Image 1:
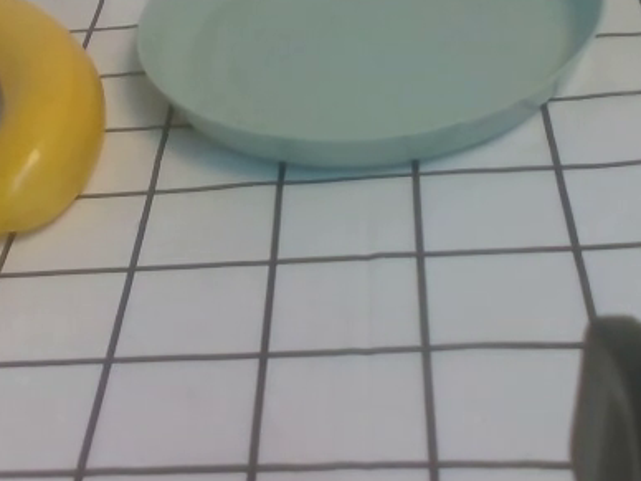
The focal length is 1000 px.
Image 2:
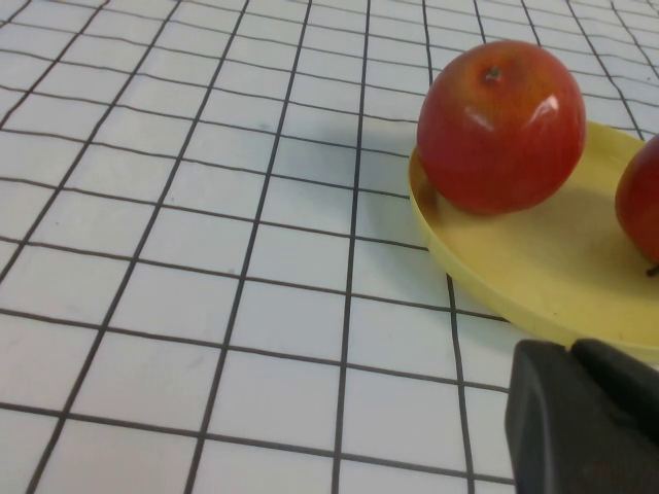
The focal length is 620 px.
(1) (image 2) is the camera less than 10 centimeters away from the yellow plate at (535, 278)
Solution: no
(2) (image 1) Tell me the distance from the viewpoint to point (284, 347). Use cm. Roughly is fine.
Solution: 33
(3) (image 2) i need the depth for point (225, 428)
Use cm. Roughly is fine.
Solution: 23
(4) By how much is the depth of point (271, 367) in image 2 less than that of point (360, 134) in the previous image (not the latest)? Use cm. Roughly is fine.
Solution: 16
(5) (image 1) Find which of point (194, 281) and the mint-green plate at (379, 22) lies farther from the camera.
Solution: mint-green plate at (379, 22)
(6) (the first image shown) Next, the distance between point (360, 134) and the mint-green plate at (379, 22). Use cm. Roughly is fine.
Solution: 9
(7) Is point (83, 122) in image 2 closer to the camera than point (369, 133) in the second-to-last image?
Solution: yes
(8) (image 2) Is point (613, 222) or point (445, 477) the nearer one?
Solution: point (445, 477)
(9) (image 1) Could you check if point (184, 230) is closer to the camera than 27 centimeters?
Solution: no
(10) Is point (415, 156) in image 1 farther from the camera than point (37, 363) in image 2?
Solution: yes
